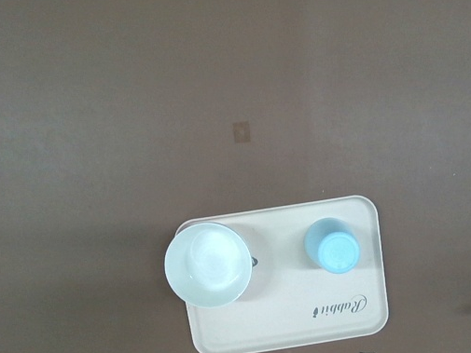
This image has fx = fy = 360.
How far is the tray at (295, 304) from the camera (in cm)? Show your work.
True span ≈ 21.8 cm
Opposite edges: (274, 208), (294, 345)
Apparent span = √((294 - 274)² + (345 - 208)²) = 138 px
Distance from the camera = focal length · true span / apparent span = 360 · 21.8 / 138 = 56.9 cm
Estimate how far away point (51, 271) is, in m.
0.545
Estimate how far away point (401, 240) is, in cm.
55.3
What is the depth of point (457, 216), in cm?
55.1
